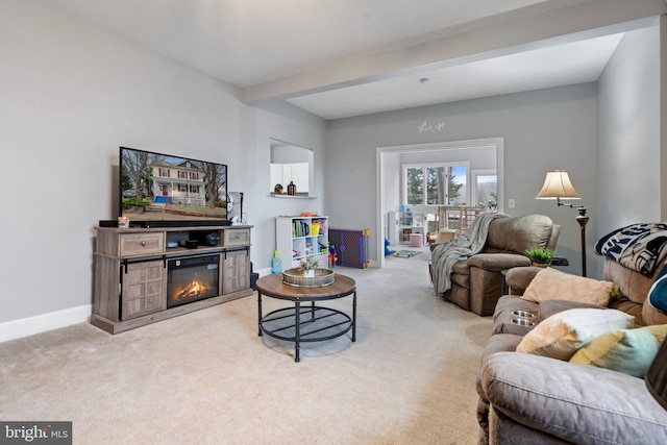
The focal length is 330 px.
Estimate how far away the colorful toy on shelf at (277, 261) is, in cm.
515.2
